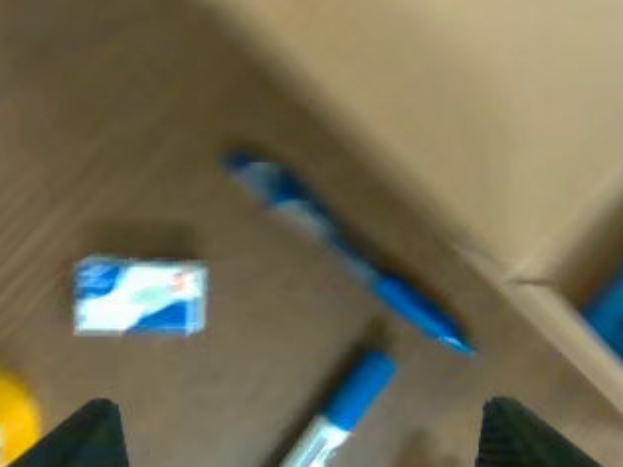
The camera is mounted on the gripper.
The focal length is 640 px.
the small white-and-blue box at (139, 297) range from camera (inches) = 11.1
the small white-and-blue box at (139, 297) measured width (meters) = 0.031
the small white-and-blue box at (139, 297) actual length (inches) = 2.2
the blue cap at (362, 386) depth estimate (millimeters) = 289
